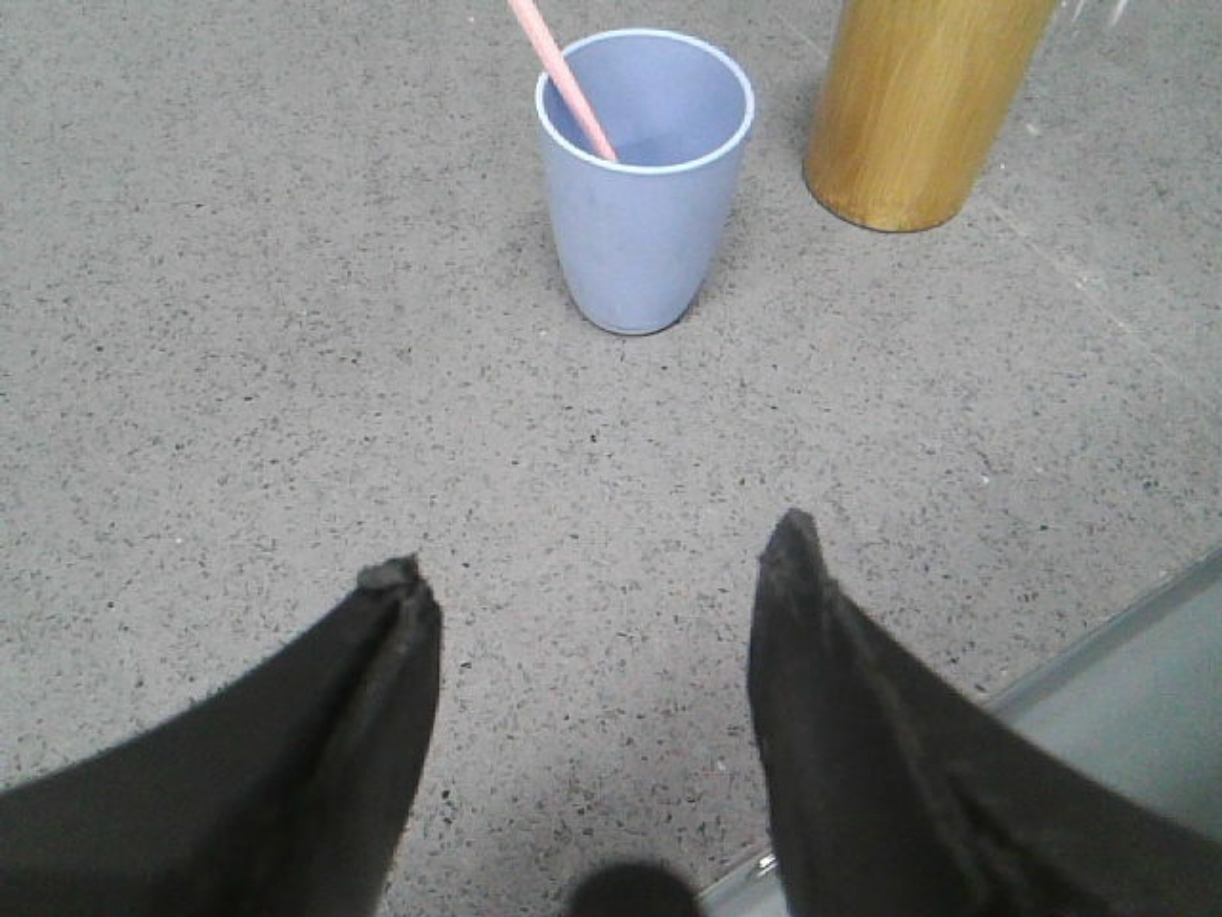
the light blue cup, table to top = 11 centimetres
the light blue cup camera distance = 34 centimetres
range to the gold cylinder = 39 centimetres
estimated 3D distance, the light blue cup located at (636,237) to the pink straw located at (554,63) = 7 centimetres
